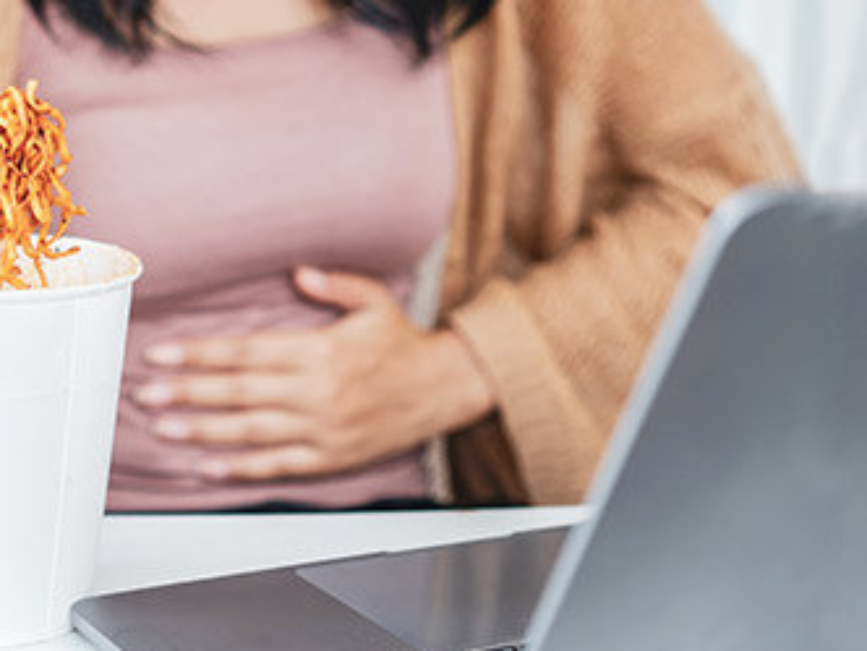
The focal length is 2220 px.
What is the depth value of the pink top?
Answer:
Its depth is about 1.115 meters.
